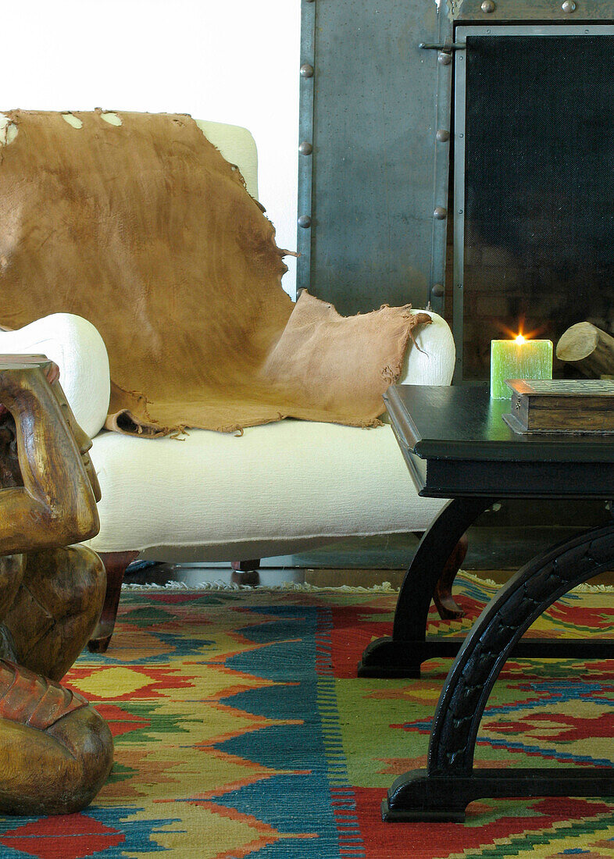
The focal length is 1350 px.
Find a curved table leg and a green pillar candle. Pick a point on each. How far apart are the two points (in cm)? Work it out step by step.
Curved table leg: at (420, 597), depth ~ 222.3 cm
Green pillar candle: at (518, 362), depth ~ 208.1 cm
Difference in the image plane ~ 40.4 cm
Depth difference = 222.3 - 208.1 = 14.2 cm
Straight-line distance = sqrt(difference in the image plane**2 + depth difference**2) = sqrt(40.4**2 + 14.2**2) = 42.8 cm
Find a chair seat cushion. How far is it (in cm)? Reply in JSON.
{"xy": [253, 490], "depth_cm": 232.5}
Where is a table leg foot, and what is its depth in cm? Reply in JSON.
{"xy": [388, 660], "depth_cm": 224.3}
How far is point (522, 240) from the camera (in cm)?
346.1
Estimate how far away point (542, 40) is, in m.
3.410
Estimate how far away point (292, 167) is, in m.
3.486
